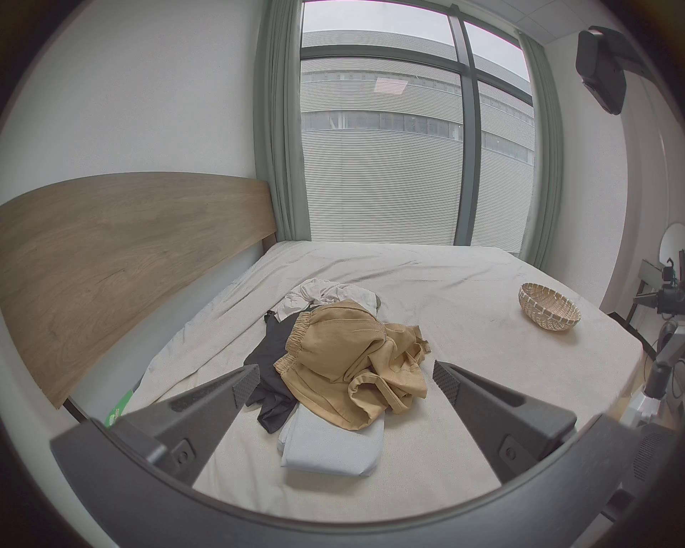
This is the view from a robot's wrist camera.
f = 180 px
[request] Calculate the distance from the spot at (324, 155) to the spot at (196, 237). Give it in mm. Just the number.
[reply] 1135
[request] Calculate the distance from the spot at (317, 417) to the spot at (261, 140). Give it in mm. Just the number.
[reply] 1563
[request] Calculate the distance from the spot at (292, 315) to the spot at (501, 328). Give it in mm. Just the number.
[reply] 655
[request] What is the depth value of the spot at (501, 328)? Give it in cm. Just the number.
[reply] 46.6
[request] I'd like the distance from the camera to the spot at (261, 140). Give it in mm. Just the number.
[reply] 1093
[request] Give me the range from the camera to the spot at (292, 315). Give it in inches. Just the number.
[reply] 19.3
